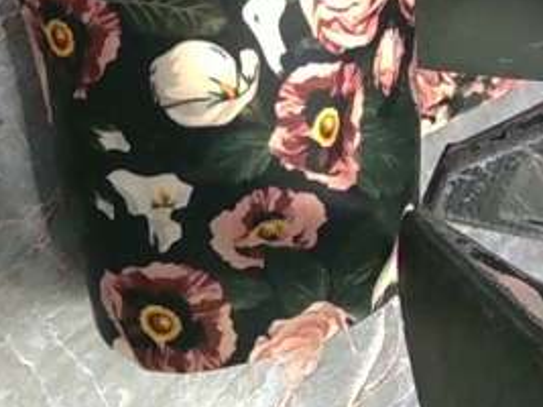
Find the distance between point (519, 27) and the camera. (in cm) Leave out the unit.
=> 20.1
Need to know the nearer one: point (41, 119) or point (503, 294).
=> point (503, 294)
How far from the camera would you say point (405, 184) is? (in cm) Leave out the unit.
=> 15.5
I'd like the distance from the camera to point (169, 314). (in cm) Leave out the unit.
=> 14.6
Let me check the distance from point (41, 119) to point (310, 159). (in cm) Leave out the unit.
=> 5.4
